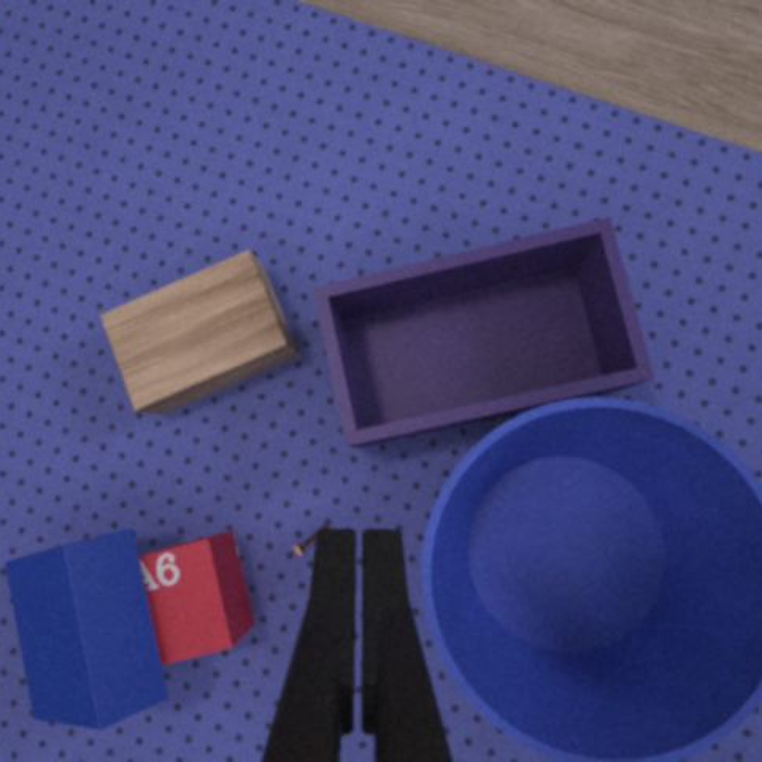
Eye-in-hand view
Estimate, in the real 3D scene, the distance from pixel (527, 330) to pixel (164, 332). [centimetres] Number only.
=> 17.9
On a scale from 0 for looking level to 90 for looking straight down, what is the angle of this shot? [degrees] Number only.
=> 83
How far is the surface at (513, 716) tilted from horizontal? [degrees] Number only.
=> 80
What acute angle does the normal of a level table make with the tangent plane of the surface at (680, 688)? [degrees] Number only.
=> 14
